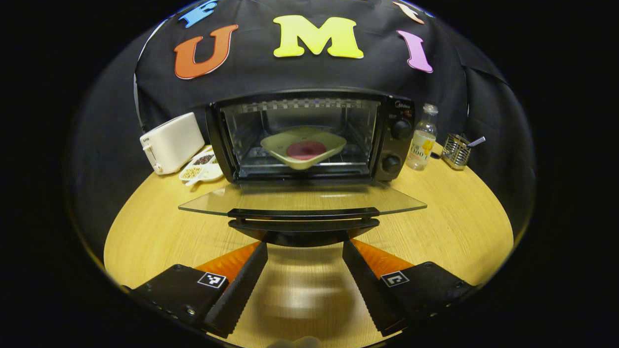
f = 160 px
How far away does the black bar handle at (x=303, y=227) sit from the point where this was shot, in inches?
4.1 inches

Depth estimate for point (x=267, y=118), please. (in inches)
15.9 inches

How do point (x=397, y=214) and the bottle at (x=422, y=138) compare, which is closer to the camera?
point (x=397, y=214)

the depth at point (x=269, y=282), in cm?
14.5 centimetres

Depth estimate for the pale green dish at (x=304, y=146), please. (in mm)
305 millimetres

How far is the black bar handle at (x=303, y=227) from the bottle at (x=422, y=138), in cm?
33.3 centimetres

